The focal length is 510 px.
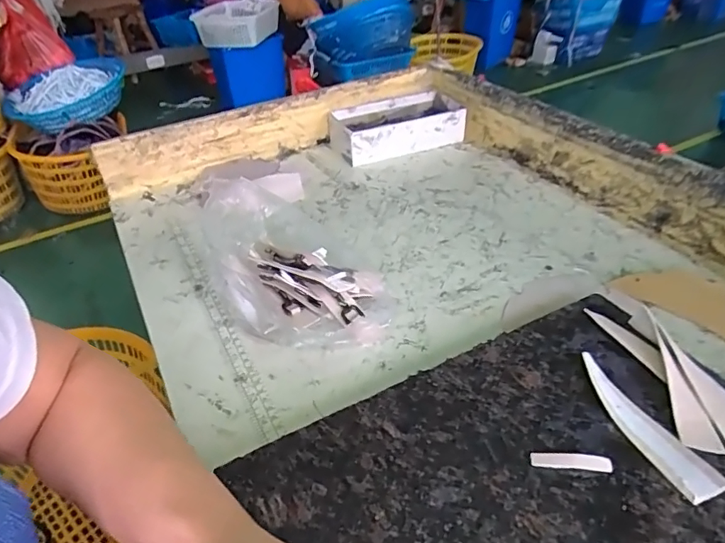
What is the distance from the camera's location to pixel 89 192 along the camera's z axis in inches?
81.90

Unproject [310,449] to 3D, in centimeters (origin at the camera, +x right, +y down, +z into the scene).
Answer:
(-3.6, 12.3, 35.1)

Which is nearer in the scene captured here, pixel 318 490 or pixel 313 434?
pixel 318 490

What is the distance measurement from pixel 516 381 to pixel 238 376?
0.228 m

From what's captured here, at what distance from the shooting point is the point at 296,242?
0.557 metres

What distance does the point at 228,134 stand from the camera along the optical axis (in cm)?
72.6

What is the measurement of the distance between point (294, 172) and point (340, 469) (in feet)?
1.552

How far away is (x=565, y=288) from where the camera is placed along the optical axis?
19.67 inches

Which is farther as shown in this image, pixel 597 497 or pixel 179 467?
pixel 597 497

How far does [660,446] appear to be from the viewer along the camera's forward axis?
1.093ft

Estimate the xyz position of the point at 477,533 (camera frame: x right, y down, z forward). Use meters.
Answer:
(0.068, 0.154, 0.301)

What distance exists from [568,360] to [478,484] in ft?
0.447

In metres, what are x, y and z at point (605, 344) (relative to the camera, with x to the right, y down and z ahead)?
(0.195, 0.059, 0.416)

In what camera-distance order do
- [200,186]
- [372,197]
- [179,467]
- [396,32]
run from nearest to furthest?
[179,467]
[200,186]
[372,197]
[396,32]

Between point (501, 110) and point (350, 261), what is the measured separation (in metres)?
0.379

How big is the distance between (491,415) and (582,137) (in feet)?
1.372

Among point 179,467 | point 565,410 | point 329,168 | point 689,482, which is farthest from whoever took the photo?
point 329,168

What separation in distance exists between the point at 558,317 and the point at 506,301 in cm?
6.5

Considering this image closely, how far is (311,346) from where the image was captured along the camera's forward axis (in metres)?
0.458

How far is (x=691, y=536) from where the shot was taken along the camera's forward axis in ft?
0.972

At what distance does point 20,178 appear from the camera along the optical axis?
88.16 inches

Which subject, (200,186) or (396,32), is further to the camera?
(396,32)

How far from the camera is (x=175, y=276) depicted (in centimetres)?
55.2
